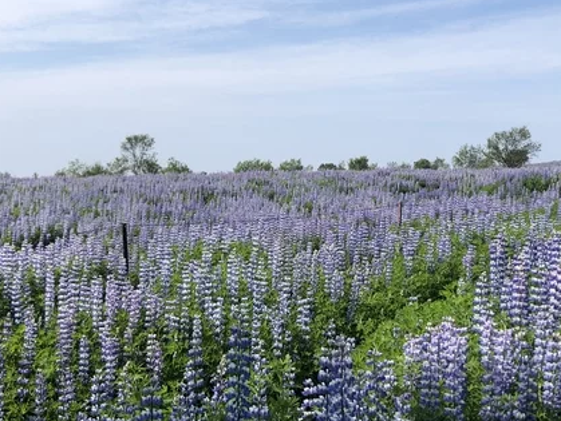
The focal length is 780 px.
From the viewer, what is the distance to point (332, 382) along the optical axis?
6.00 metres

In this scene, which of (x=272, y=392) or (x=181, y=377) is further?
(x=181, y=377)

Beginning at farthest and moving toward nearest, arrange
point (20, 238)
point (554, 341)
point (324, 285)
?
point (20, 238)
point (324, 285)
point (554, 341)

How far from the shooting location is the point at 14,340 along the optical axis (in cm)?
1098

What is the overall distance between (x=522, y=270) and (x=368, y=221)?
34.8ft

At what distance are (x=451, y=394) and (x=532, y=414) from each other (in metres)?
0.74

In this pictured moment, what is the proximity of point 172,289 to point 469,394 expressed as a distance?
22.1 feet

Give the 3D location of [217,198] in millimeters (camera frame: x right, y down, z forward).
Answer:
(-1991, -383, 24676)

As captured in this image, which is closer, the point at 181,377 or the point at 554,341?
the point at 554,341

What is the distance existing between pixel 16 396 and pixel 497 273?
21.1ft

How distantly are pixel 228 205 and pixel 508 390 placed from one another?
16592 mm

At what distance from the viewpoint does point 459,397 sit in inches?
263

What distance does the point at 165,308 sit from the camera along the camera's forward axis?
11416mm

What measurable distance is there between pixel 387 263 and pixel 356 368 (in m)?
5.62

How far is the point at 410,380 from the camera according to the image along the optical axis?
694 centimetres

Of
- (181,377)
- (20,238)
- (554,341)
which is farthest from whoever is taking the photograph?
(20,238)

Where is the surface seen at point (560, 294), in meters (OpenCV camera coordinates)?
(3.19, 0.96, 8.84)

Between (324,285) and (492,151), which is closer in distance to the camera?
(324,285)

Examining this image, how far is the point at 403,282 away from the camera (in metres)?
12.5

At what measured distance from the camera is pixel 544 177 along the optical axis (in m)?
28.4

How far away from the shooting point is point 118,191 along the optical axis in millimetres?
26054

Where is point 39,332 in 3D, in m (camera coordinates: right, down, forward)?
(-3.48, 1.76, 11.35)

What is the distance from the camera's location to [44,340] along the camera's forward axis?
10.9 meters
